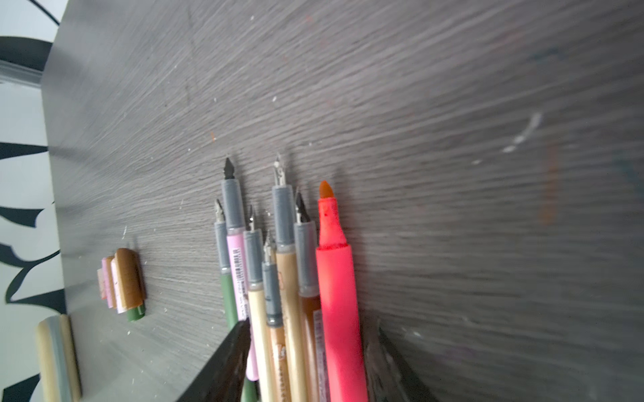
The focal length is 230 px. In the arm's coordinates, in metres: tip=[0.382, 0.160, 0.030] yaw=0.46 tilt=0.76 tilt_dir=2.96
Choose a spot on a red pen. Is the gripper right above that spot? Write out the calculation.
Red pen: at (338, 297)
Going straight down, the gripper lands at: (315, 324)
Offset right in the image ≈ 0.012 m
Offset up in the image ≈ 0.015 m
Image right, in the arm's axes = (cos(yaw), sin(yaw)) = (cos(0.46), sin(0.46)) = (0.896, 0.444)
Image up, in the arm's axes = (-sin(yaw), cos(yaw)) = (-0.444, 0.896)
Move = offset right × image right + offset up × image up = 0.012 × (0.896, 0.444) + 0.015 × (-0.444, 0.896) = (0.004, 0.019) m
Goal = tip + move = (0.382, 0.160) + (0.004, 0.019) = (0.386, 0.179) m
Length of the move = √(0.004² + 0.019²) = 0.019 m
Lined up (within 0.02 m)? 0.019 < 0.02, so yes
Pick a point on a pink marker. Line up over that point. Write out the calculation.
Pink marker: at (231, 193)
Going straight down, the gripper lands at: (315, 324)
Offset right in the image ≈ -0.058 m
Offset up in the image ≈ 0.054 m
Image right, in the arm's axes = (cos(yaw), sin(yaw)) = (cos(0.46), sin(0.46)) = (0.896, 0.444)
Image up, in the arm's axes = (-sin(yaw), cos(yaw)) = (-0.444, 0.896)
Move = offset right × image right + offset up × image up = -0.058 × (0.896, 0.444) + 0.054 × (-0.444, 0.896) = (-0.076, 0.023) m
Goal = tip + move = (0.382, 0.160) + (-0.076, 0.023) = (0.306, 0.183) m
Length of the move = √((-0.076)² + 0.023²) = 0.079 m
Lined up already (within 0.02 m)? 0.079 ≥ 0.02, so no
